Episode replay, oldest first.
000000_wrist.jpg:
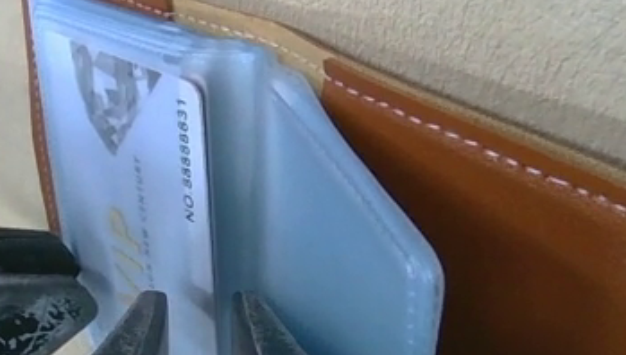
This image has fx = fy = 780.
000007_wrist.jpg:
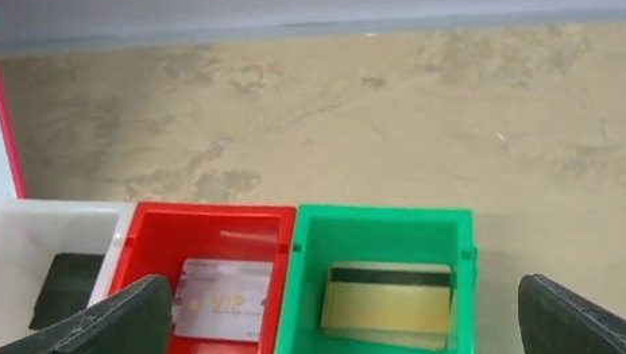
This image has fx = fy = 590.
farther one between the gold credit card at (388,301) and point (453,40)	Point (453,40).
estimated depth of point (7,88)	0.659 m.
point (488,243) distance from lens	0.454 m.
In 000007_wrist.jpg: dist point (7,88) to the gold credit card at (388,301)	0.486 m.
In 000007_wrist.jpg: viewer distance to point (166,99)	0.608 m.
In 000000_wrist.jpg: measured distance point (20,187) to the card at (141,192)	0.097 m.
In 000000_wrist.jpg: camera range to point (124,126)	0.147 m.
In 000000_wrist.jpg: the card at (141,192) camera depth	0.151 m.
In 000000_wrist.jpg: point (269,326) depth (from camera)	0.119 m.
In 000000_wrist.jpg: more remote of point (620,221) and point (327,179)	Point (327,179).
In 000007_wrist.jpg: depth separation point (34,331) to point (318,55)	0.144 m.
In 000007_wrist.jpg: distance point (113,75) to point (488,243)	0.429 m.
